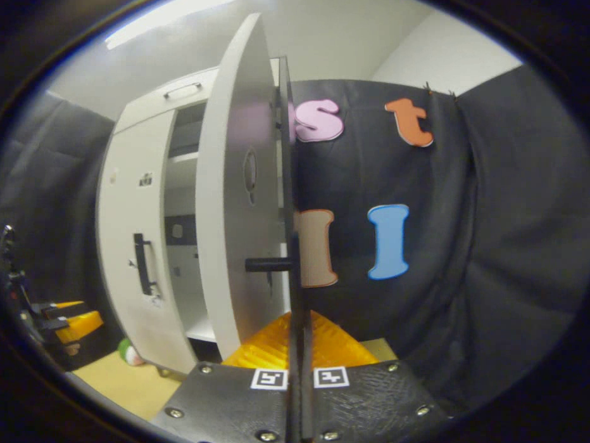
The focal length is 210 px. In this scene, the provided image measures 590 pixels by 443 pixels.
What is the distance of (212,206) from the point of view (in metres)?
0.093

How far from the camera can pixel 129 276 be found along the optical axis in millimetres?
351

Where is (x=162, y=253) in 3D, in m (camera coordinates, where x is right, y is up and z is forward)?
(-0.274, -0.071, 0.349)

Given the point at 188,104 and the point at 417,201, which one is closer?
the point at 188,104

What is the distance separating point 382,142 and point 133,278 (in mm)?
916

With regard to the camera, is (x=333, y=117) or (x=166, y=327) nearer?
(x=166, y=327)

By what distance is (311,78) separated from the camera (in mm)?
743

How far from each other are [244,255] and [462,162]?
2.928ft

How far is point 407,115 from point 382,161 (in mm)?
296

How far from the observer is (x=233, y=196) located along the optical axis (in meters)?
0.109

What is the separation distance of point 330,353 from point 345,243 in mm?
639

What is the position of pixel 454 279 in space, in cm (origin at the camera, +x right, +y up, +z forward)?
(67.5, -27.0, 62.7)

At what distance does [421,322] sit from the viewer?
679 mm

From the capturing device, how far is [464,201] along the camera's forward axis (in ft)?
1.948

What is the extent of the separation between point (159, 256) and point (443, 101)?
4.066 ft

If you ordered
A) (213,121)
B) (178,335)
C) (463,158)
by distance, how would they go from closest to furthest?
(213,121) < (178,335) < (463,158)

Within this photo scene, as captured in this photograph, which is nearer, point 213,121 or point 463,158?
point 213,121

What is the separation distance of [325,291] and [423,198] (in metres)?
0.549

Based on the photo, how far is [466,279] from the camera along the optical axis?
0.596 metres

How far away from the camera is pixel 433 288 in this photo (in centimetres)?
65.8

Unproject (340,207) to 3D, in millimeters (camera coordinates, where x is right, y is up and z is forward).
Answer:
(159, 55, 689)

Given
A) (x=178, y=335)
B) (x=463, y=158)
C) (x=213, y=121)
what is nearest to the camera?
(x=213, y=121)

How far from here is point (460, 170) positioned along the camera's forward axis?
584mm
